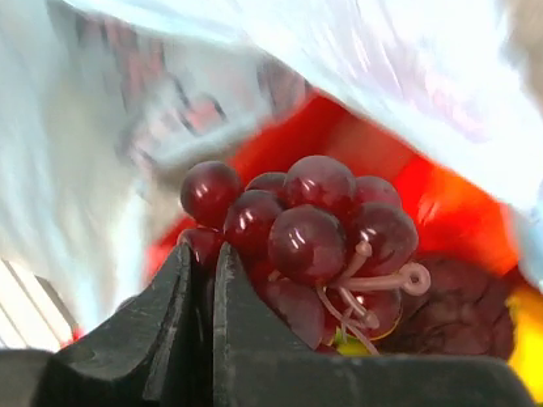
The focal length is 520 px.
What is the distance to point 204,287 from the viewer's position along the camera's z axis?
12.1cm

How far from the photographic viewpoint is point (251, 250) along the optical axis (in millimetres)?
145

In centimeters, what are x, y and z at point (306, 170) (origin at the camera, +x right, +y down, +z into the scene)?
(1.0, -1.0, 15.4)

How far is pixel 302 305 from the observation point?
0.464 ft

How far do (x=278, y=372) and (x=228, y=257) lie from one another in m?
0.096

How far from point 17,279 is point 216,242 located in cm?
36.1

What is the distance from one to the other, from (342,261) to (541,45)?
28.7 centimetres

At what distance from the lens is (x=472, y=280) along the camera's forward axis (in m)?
0.251

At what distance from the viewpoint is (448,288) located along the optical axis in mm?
248

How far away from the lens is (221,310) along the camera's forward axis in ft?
0.310

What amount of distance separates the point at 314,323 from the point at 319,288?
0.033 feet

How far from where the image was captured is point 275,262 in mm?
141

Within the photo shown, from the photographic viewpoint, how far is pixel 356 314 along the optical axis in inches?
5.81

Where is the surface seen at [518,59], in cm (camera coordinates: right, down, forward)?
(16.3, -9.6, 35.3)

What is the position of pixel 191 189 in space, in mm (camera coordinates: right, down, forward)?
(-25, -5, 161)

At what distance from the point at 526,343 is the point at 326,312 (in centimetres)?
18.5

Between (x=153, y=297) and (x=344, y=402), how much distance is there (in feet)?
0.240

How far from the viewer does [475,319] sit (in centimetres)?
24.1
